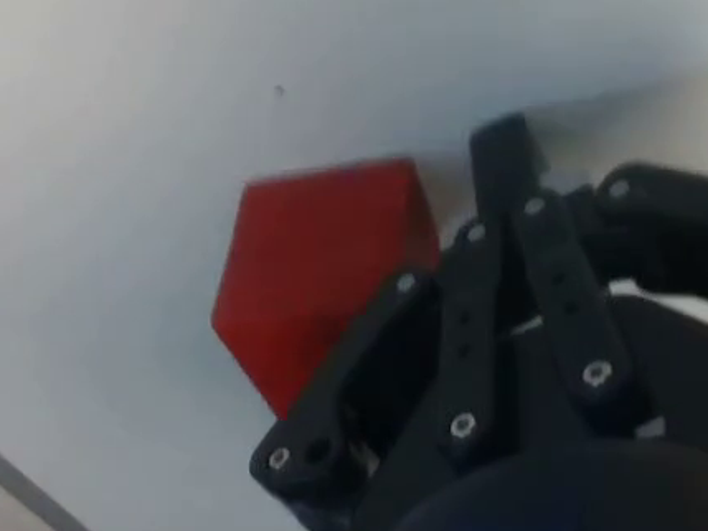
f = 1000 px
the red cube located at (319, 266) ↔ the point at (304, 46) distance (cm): 5.3
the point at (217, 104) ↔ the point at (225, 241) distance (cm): 5.5
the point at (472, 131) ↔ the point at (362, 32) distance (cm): 3.9
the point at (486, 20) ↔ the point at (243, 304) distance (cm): 8.6
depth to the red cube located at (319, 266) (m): 0.239
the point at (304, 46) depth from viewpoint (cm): 24.3
